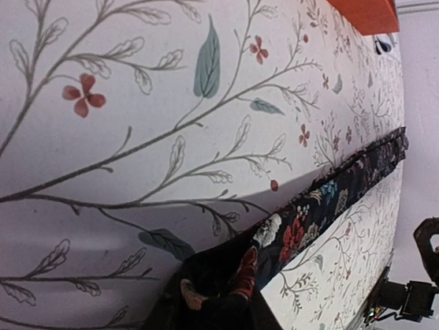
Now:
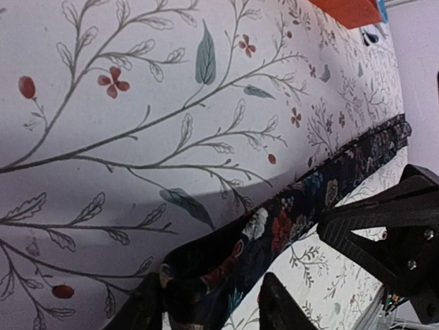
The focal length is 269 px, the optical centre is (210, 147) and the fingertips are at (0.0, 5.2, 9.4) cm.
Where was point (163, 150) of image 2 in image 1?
[145, 183]
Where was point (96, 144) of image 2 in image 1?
[58, 179]
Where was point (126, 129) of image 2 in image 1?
[98, 159]
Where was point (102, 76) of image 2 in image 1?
[69, 87]
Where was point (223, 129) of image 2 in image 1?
[222, 153]
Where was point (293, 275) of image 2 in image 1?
[282, 304]
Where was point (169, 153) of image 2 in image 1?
[152, 187]
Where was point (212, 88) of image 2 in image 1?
[213, 102]
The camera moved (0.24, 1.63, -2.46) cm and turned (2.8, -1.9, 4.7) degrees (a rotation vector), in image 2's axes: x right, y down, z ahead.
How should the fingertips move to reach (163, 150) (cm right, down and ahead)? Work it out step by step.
Same point in image 1: (145, 183)
Lens distortion: small
With the camera's turn undone = (145, 183) rotated by (-2.8, 1.9, -4.7) degrees = (158, 201)
Shift in y = 201 - 150 = 51 px
Pixels from centre = 201 - 147 = 54 px
Depth = (focal length * move down - pixels from centre * move ahead) / shift = (269 * 1.63 - 54 * (-2.46)) / 51 = (438.47 - (-132.84)) / 51 = 571.31 / 51 = 11.2 cm
Right of the camera = (x - centre x) * depth / focal length = (163 - 210) * 11.2 / 269 = -2.0 cm
Down from the camera = (y - centre y) * depth / focal length = (150 - 147) * 11.2 / 269 = 0.1 cm
Offset = (right, down, depth) - fingertips = (-2.0, 0.1, 11.2) - (0.0, 5.2, 9.4) = (-2.0, -5.1, 1.8) cm
Between the fingers? no
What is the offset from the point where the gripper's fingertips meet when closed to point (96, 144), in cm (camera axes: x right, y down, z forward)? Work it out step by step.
Same point in image 1: (58, 179)
Lens distortion: large, but it has little effect on this depth
With the camera's turn undone = (58, 179) rotated by (-2.8, 1.9, -4.7) degrees = (72, 204)
Shift in y = 204 - 144 = 60 px
Pixels from centre = 204 - 147 = 57 px
Depth = (focal length * move down - pixels from centre * move ahead) / shift = (269 * 1.63 - 57 * (-2.46)) / 60 = (438.47 - (-140.22)) / 60 = 578.69 / 60 = 9.6 cm
Right of the camera: about -4.3 cm
Down from the camera: about -0.1 cm
Offset = (right, down, depth) - fingertips = (-4.3, -0.1, 9.6) - (0.0, 5.2, 9.4) = (-4.3, -5.3, 0.2) cm
Between the fingers? no
